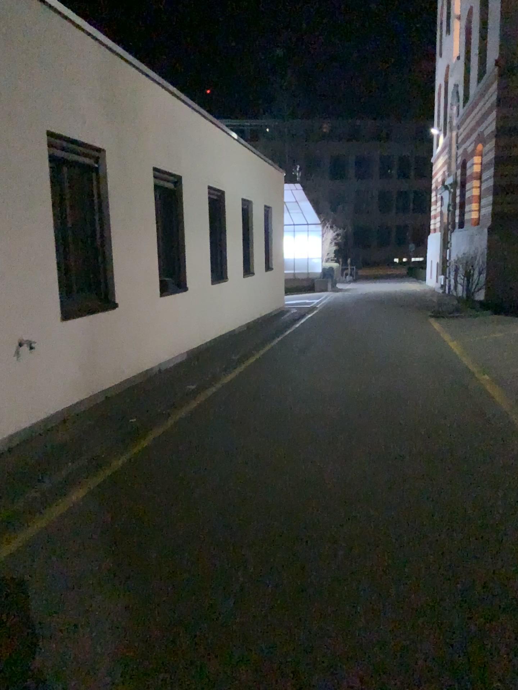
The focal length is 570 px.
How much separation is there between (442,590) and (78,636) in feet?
5.39

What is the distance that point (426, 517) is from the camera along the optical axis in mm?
3430

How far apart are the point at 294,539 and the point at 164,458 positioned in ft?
5.79

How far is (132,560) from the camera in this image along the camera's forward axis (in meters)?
3.06

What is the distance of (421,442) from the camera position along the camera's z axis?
478cm

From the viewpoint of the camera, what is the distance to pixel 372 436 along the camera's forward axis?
16.4 ft

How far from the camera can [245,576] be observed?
2.85 metres

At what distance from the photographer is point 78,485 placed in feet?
13.6

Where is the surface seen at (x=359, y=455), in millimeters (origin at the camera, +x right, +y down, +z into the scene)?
(801, 938, 4555)

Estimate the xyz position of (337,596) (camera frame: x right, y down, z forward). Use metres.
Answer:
(0.37, 1.20, 2.66)

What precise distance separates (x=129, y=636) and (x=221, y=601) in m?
0.44

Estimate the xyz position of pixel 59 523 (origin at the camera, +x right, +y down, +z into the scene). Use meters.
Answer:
(-1.23, 1.15, 3.55)

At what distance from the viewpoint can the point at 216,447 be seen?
16.1 ft

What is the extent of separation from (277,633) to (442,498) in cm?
172

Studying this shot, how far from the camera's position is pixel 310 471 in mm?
4258

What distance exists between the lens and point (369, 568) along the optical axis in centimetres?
288
